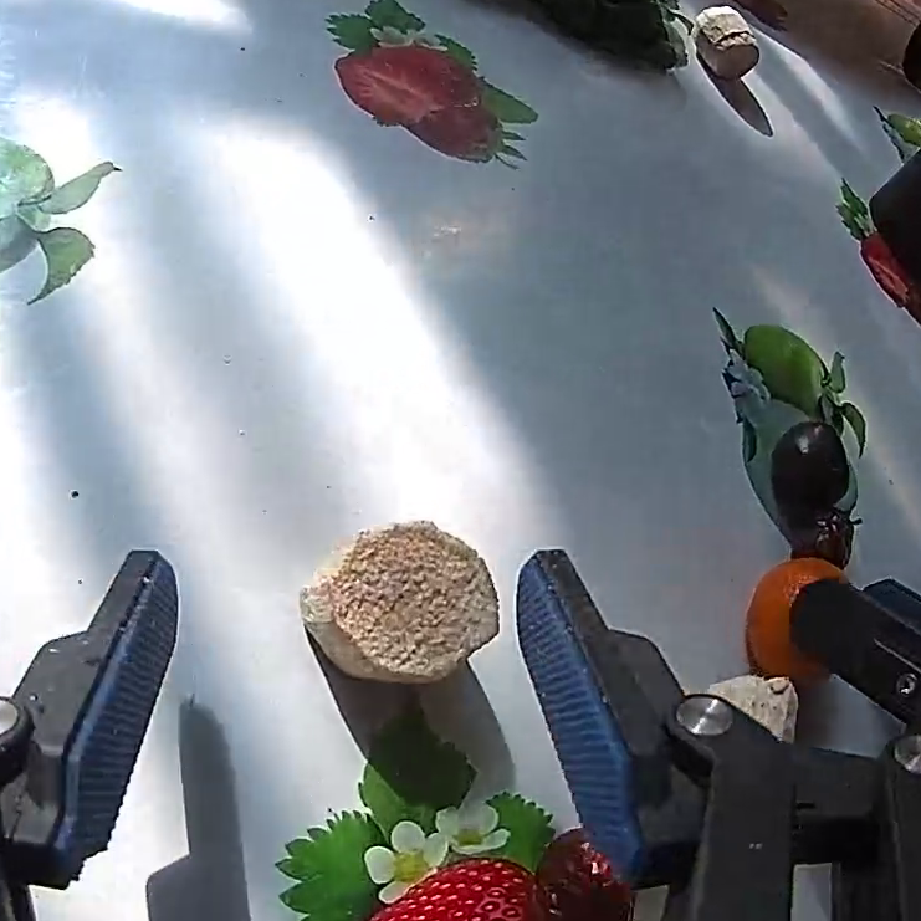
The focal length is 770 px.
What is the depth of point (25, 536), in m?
0.135
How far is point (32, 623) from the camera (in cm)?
12.7
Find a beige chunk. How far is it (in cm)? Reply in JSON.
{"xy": [403, 604], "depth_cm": 12.9}
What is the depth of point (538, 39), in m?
0.296
